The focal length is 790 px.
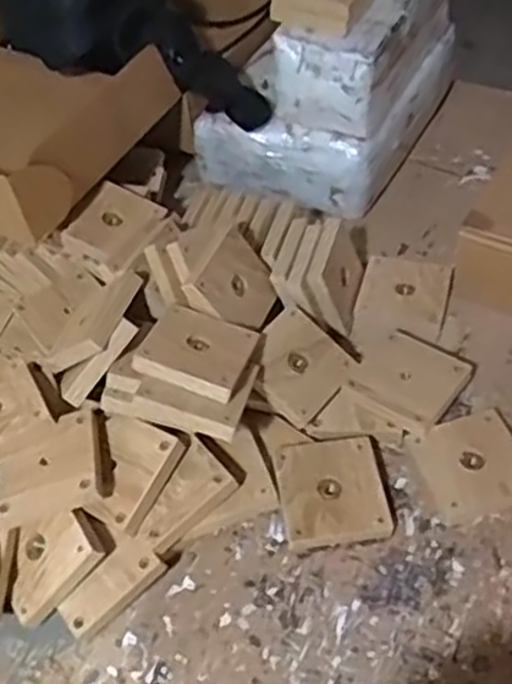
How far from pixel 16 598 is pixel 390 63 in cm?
61.8

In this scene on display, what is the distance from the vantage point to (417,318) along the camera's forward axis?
78.1 cm

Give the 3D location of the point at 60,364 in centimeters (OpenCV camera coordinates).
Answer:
(-17.0, 1.9, 68.4)

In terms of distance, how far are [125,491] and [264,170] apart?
1.389ft

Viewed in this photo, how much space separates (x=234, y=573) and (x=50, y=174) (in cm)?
38.7

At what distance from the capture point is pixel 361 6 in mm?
797

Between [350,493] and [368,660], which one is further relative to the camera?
[350,493]

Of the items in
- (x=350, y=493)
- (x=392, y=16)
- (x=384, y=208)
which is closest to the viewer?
(x=350, y=493)

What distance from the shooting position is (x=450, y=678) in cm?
55.7

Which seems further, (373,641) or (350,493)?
(350,493)

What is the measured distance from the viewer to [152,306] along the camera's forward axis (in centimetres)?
71.4

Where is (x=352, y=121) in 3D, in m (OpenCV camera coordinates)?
(0.101, -0.231, 0.827)

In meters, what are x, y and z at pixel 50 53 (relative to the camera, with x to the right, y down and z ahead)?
(-0.240, -0.337, 0.907)

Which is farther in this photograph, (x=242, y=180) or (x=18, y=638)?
(x=242, y=180)

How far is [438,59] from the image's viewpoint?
983 millimetres

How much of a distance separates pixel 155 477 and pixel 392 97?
501 mm

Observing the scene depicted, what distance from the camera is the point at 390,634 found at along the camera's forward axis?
58.4cm

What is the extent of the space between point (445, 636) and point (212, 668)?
169 mm

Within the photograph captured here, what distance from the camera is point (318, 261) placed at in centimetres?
74.9

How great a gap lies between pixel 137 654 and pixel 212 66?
0.583 meters

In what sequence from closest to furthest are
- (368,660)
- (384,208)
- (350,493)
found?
(368,660)
(350,493)
(384,208)

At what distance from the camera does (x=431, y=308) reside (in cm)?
78.4

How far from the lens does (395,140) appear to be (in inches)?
35.75
